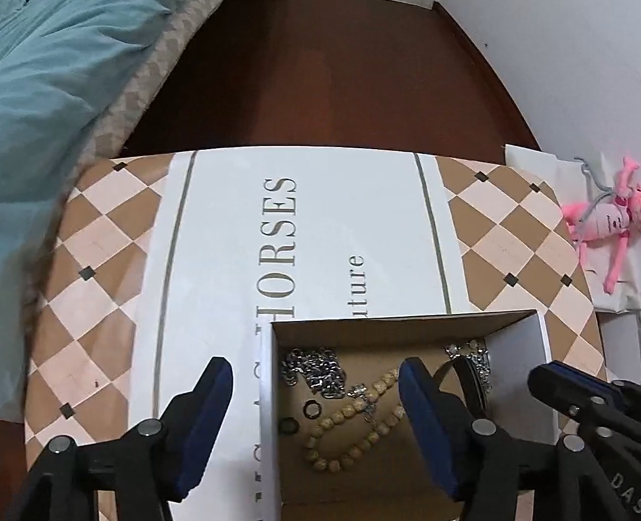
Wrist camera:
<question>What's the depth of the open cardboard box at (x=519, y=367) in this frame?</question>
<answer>approximately 19.1 cm</answer>
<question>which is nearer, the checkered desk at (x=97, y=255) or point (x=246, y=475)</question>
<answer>point (x=246, y=475)</answer>
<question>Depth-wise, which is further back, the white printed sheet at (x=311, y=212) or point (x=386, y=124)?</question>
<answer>point (x=386, y=124)</answer>
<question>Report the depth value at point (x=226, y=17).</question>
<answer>approximately 129.6 cm</answer>
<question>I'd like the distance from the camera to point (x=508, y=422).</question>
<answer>approximately 19.4 cm</answer>
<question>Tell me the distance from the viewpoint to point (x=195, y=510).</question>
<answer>approximately 16.7 cm</answer>
